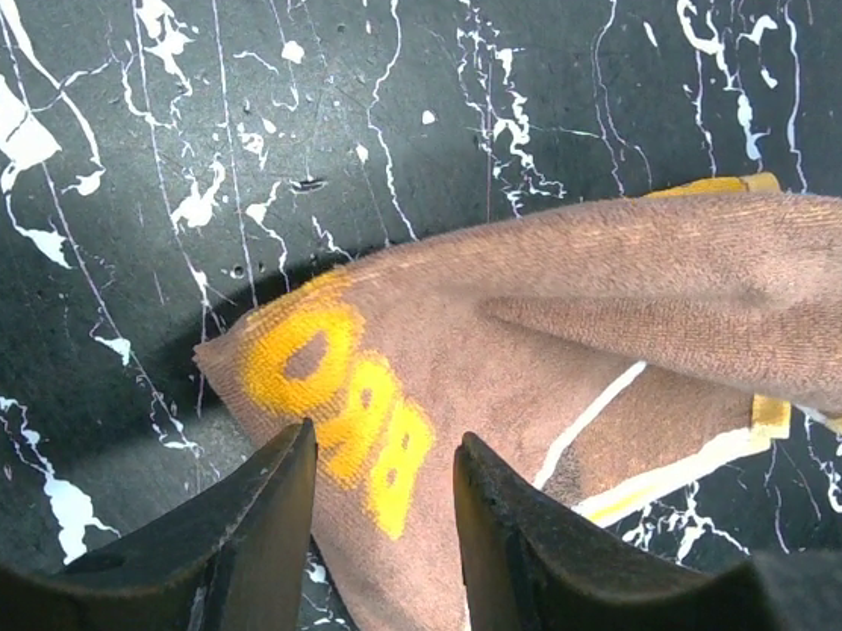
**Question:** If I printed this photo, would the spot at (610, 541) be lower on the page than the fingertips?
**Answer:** yes

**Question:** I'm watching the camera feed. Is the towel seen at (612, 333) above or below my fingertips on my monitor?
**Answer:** above

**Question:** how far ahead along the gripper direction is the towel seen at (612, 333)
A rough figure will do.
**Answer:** 6 centimetres

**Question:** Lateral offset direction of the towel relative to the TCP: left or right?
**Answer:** right

